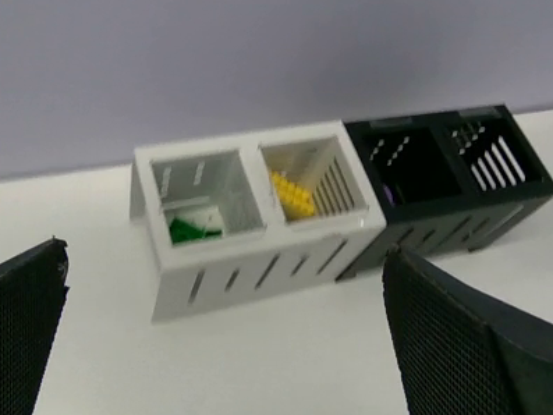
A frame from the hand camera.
Which is at less depth: the point at (212, 16) or the point at (275, 332)? the point at (212, 16)
From this vantage point, how far off is the point at (283, 319)? Roughly is fine. about 0.53 m
Give the depth of the point at (328, 73) relative to the camera. Roughly is fine. about 0.55 m
What's the distance from my viewpoint to the point at (78, 270)? Roughly is fine. about 0.50 m
